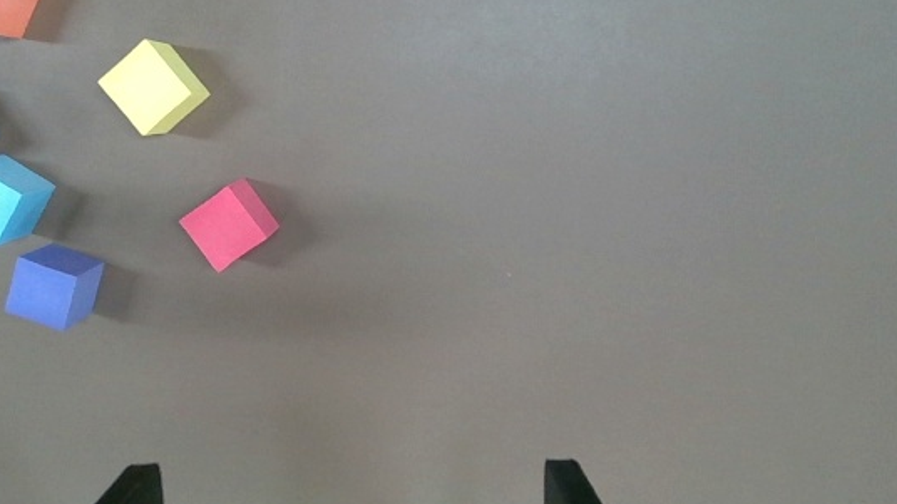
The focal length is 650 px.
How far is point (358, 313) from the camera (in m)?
0.680
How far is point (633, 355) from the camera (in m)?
0.678
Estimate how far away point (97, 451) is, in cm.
72.5
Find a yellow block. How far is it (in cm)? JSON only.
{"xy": [149, 84], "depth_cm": 57.6}
